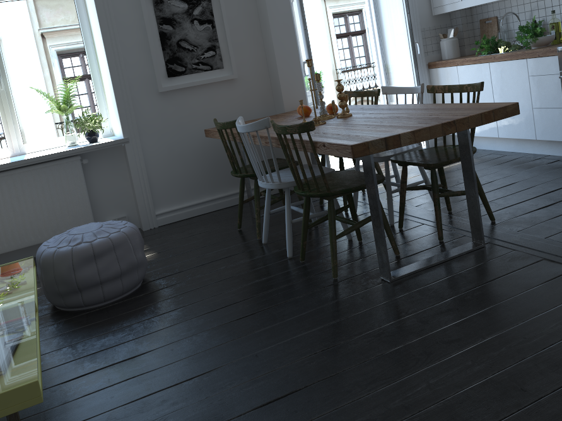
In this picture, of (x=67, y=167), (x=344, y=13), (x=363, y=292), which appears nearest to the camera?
(x=363, y=292)

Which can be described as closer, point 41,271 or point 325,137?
point 325,137

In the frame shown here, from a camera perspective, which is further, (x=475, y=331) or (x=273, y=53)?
(x=273, y=53)

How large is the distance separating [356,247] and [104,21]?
2.58 m

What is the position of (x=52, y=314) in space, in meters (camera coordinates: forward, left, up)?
(3.13, 1.25, -0.56)

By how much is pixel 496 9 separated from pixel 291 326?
161 inches

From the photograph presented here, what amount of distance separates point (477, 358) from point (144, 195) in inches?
122

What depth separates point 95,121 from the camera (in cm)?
437

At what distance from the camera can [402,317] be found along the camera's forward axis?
7.88ft

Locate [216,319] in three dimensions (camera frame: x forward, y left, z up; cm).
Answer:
(270, 31, -51)

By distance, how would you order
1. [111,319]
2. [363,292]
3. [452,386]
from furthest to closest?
[111,319]
[363,292]
[452,386]

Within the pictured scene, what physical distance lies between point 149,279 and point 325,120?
58.5 inches

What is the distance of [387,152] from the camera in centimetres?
360

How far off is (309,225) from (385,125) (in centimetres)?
72

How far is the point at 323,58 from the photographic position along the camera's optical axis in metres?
14.1

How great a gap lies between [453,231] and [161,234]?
2184 mm

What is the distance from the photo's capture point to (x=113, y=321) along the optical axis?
9.50ft

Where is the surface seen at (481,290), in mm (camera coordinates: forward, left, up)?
(2508, -874, -345)

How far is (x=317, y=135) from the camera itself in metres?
2.92

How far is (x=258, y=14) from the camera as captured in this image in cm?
463

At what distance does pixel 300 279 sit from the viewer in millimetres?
2989

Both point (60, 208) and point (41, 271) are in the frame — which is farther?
point (60, 208)

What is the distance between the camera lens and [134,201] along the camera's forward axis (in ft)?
15.0
